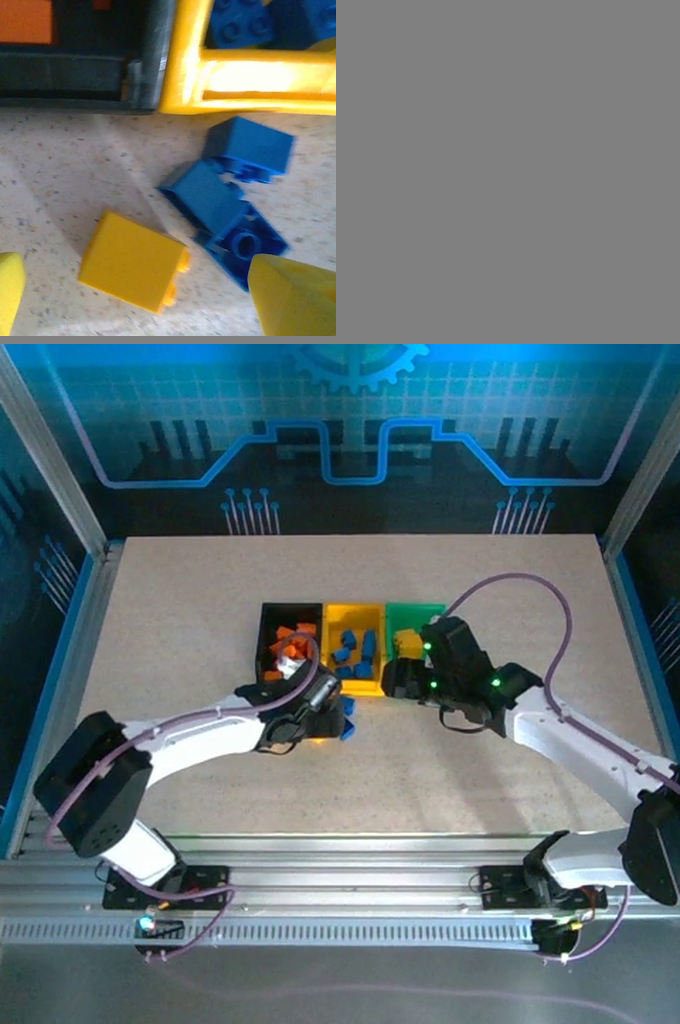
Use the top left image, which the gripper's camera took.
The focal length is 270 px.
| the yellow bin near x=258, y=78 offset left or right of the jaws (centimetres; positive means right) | 5 |
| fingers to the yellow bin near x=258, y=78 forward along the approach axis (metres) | 0.05 |
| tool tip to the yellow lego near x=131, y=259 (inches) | 1 |
